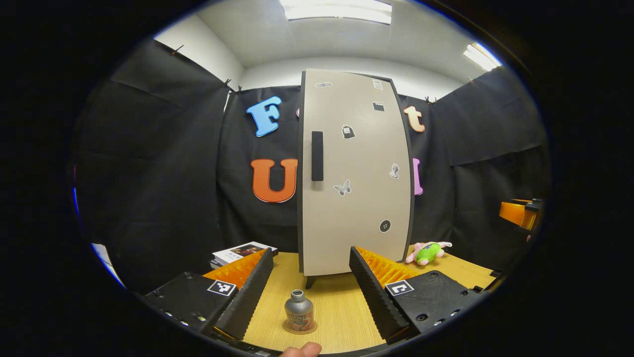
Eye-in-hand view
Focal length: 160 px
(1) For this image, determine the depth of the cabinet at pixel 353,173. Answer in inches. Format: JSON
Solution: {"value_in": 17.1}
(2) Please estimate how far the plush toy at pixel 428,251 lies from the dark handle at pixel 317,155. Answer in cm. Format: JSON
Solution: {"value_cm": 66.7}
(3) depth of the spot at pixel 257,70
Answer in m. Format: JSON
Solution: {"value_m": 1.321}
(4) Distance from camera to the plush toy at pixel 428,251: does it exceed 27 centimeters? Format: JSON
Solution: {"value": true}
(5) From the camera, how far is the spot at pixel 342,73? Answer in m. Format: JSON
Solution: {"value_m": 0.478}
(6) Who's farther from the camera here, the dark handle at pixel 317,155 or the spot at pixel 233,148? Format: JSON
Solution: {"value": "spot at pixel 233,148"}
